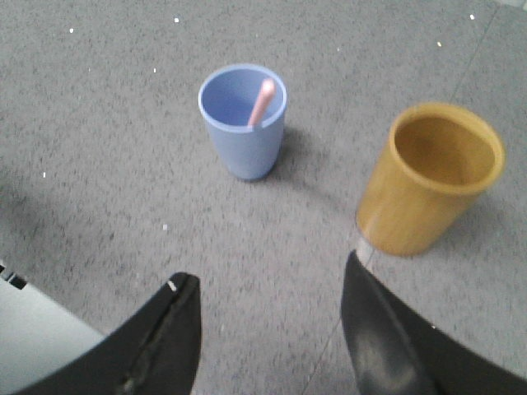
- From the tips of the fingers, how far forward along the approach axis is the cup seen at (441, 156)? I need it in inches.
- 9.4 inches
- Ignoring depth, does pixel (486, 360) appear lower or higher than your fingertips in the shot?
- lower
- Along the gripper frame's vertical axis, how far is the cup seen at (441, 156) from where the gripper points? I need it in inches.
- down by 1.0 inches
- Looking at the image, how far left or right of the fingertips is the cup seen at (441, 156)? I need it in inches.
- right by 5.9 inches
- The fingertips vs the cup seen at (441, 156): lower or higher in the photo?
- lower
